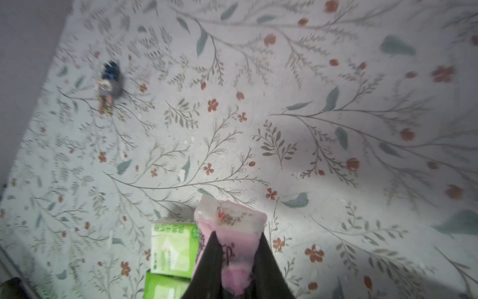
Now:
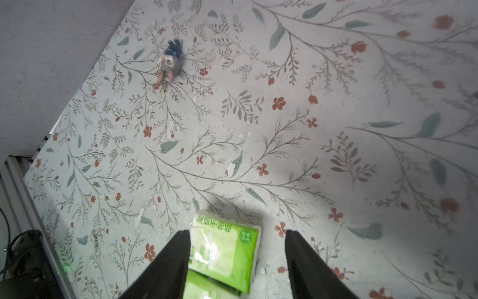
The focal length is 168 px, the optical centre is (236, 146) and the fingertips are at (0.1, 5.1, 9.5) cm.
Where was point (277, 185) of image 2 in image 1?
[223, 179]
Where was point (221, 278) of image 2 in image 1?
[183, 274]
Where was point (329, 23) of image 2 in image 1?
[243, 21]
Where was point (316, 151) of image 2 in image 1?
[248, 141]
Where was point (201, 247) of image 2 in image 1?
[161, 252]
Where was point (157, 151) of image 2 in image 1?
[114, 174]
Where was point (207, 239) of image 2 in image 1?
[165, 244]
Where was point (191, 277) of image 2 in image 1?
[158, 280]
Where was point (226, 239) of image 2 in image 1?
[181, 239]
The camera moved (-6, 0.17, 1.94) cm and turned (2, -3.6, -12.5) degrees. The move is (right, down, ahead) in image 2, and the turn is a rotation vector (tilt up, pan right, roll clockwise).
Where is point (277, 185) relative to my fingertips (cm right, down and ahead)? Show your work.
Match in image 1: (223, 179)
Lens distortion: small
With the camera's turn undone = (223, 179) rotated by (-2, 3.6, 12.5) degrees = (226, 182)
Shift in x = 226 - 277 = -51 px
Pixels from centre = 226 - 236 = -10 px
Depth = (focal length · move right - pixels from centre · move ahead) / shift = (168 · (-6) - (-10) · 1.94) / (-51) = (-1008 - (-19.4)) / (-51) = -988.6 / (-51) = 19.4 cm
Right of the camera ≈ 4.8 cm
Down from the camera ≈ 4.2 cm
From the fingertips = (right, down, depth) - fingertips = (4.8, 4.2, 19.4) - (0.1, 5.1, 9.5) = (4.7, -0.9, 9.9) cm
Would closing now pinch that exact spot? no
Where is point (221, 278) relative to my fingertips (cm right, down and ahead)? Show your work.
Match in image 1: (183, 274)
Lens distortion: small
With the camera's turn undone = (183, 274) rotated by (-2, 3.6, 12.5) degrees = (166, 267)
Shift in x = 166 - 221 = -55 px
Pixels from centre = 166 - 236 = -70 px
Depth = (focal length · move right - pixels from centre · move ahead) / shift = (168 · (-6) - (-70) · 1.94) / (-55) = (-1008 - (-135.8)) / (-55) = -872.2 / (-55) = 15.9 cm
Right of the camera ≈ -1.5 cm
Down from the camera ≈ 11.7 cm
From the fingertips = (right, down, depth) - fingertips = (-1.5, 11.7, 15.9) - (0.1, 5.1, 9.5) = (-1.6, 6.6, 6.4) cm
Would closing now pinch that exact spot? no
